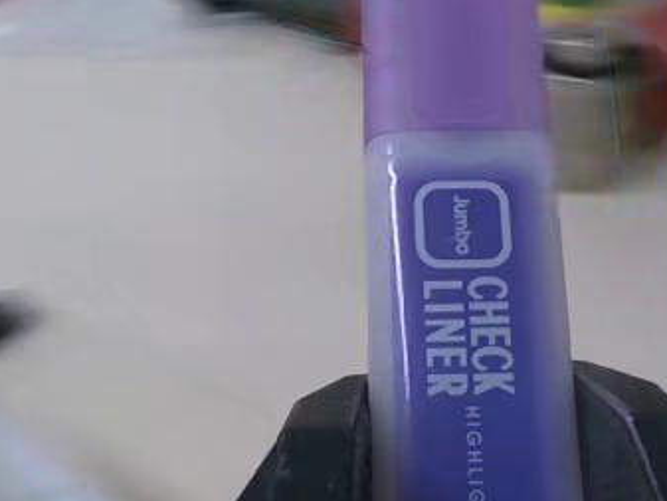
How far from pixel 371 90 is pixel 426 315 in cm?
3.3

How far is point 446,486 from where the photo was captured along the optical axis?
0.271 ft

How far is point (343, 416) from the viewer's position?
3.14 inches

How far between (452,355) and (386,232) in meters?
0.02

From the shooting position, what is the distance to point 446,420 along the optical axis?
0.09 m

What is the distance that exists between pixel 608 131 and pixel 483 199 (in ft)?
1.15

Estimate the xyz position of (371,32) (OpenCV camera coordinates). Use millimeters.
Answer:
(5, -29, 109)

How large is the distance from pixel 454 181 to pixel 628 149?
366mm

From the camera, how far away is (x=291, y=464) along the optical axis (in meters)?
0.07

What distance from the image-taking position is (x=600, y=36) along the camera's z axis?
42.1cm

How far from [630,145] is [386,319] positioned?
0.38 metres

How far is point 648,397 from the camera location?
7.7cm

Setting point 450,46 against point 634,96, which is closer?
point 450,46

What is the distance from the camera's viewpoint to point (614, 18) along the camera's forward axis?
47.7 cm

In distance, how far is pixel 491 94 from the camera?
0.10 metres

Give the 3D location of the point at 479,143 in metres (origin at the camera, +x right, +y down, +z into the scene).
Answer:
(0.018, -0.013, 0.097)

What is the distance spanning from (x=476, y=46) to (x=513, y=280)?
3.2 centimetres

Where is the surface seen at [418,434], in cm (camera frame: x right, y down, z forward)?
(0.9, 2.0, 8.5)

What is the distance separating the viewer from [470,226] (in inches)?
3.66
